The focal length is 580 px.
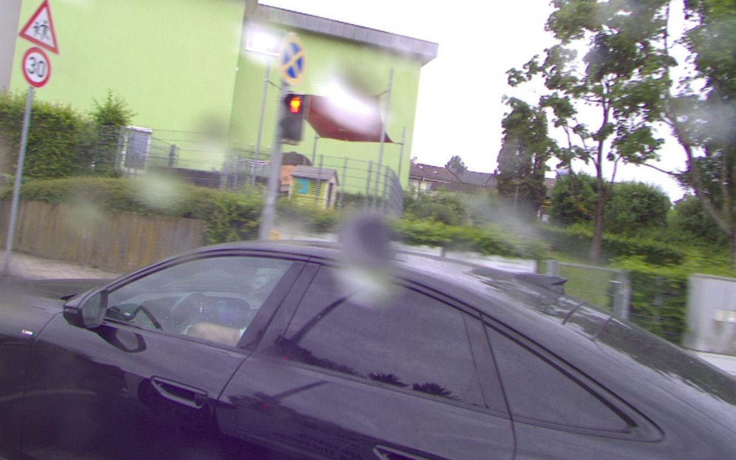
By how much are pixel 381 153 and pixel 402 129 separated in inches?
63.5

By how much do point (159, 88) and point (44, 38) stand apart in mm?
15452

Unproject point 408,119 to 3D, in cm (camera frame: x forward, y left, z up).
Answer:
(2937, -195, 538)

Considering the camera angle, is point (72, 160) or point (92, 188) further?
point (72, 160)

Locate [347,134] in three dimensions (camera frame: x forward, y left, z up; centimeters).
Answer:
(1909, 72, 303)

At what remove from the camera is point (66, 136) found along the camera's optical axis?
42.2 feet

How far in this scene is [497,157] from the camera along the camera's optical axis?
3714 cm

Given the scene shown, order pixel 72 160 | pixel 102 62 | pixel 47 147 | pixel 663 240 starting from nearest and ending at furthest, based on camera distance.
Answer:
pixel 47 147 → pixel 72 160 → pixel 102 62 → pixel 663 240

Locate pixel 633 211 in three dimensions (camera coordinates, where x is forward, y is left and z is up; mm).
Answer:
(31391, -13664, 912)

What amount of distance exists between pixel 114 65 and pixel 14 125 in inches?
427

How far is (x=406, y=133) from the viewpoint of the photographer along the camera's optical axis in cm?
2925

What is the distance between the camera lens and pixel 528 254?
9451mm

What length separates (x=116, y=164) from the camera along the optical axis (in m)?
13.8

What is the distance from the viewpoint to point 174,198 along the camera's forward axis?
1042 centimetres

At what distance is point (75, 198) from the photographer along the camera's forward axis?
10.9 meters

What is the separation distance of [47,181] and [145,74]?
12.7 meters

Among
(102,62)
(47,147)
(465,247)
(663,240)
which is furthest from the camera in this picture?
(663,240)

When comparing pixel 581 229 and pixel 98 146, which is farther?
pixel 581 229

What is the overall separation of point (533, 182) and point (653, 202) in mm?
7237

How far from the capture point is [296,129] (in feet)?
22.2

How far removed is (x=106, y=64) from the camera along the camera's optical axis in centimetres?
2242

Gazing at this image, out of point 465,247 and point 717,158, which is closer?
point 465,247

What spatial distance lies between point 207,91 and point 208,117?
110 cm
